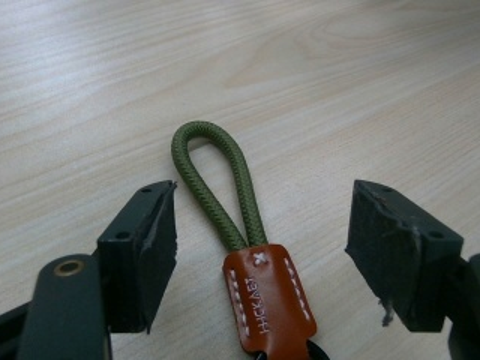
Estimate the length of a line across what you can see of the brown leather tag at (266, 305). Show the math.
Actual span ≈ 2.4 cm
Opposite edges: (235, 314), (305, 296)
Span in the image = sqrt((305 - 235)^2 + (314 - 296)^2) = 72 px
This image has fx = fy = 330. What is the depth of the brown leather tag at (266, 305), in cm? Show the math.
Distance from the camera = focal length * actual span / span in the image = 330 * 2.4 / 72 = 11.0 cm
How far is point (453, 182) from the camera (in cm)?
15.5
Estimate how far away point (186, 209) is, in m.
0.134
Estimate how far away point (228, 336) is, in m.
0.110
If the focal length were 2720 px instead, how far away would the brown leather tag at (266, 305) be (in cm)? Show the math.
Distance from the camera = focal length * actual span / span in the image = 2720 * 2.4 / 72 = 90.7 cm
